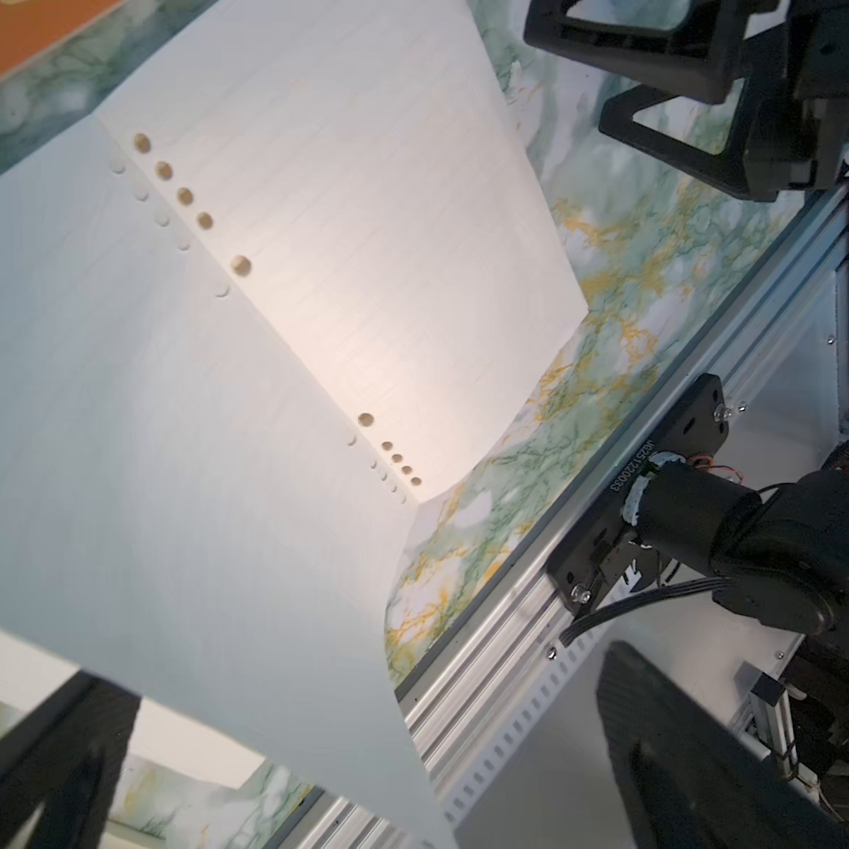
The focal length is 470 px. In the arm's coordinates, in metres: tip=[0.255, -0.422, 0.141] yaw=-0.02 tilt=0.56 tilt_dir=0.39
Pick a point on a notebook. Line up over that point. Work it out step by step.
Notebook: pixel (102, 373)
Going straight down, the gripper lands at: (209, 462)
Offset right in the picture ≈ -0.036 m
Offset up in the picture ≈ 0.039 m
Picture right, in the arm's axes = (cos(yaw), sin(yaw)) = (cos(-0.02), sin(-0.02)) = (1.000, -0.020)
Picture up, in the arm's axes = (-sin(yaw), cos(yaw)) = (0.020, 1.000)
Move = offset right × picture right + offset up × picture up = -0.036 × (1.000, -0.020) + 0.039 × (0.020, 1.000) = (-0.035, 0.040) m
Target = tip + move = (0.255, -0.422) + (-0.035, 0.040) = (0.220, -0.382) m
Length of the move = √((-0.035)² + 0.040²) = 0.053 m
Lined up to begin with (within 0.02 m)? 0.053 ≥ 0.02, so no
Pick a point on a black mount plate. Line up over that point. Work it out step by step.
Black mount plate: pixel (597, 550)
Going straight down, the gripper lands at: (209, 462)
Offset right in the picture ≈ 0.262 m
Offset up in the picture ≈ -0.112 m
Picture right, in the arm's axes = (cos(yaw), sin(yaw)) = (cos(-0.02), sin(-0.02)) = (1.000, -0.020)
Picture up, in the arm's axes = (-sin(yaw), cos(yaw)) = (0.020, 1.000)
Move = offset right × picture right + offset up × picture up = 0.262 × (1.000, -0.020) + (-0.112) × (0.020, 1.000) = (0.260, -0.117) m
Target = tip + move = (0.255, -0.422) + (0.260, -0.117) = (0.515, -0.539) m
Length of the move = √(0.260² + (-0.117)²) = 0.285 m
Lined up to begin with (within 0.02 m)? 0.285 ≥ 0.02, so no
